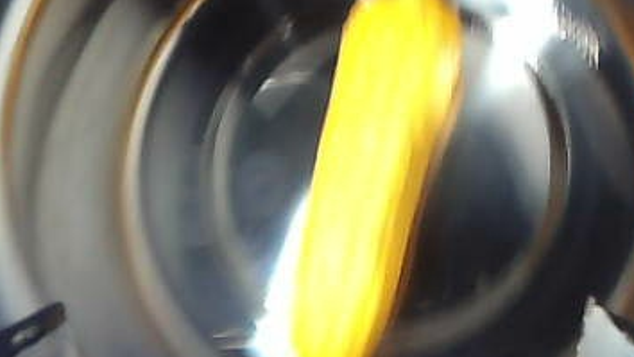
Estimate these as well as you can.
the corn near (376, 178) left-right offset - Right by 15 mm
axial distance tip to the corn near (376, 178) - 113 mm
